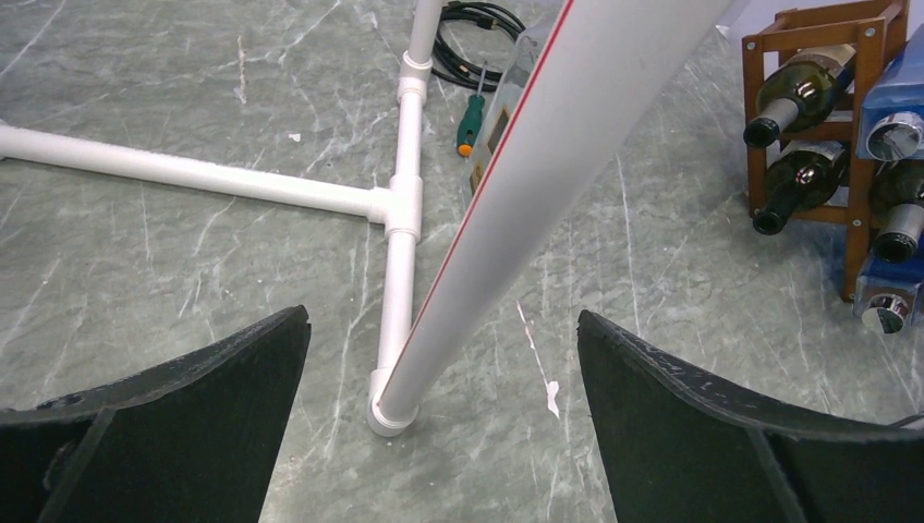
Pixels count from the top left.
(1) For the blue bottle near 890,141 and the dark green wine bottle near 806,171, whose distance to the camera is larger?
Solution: dark green wine bottle
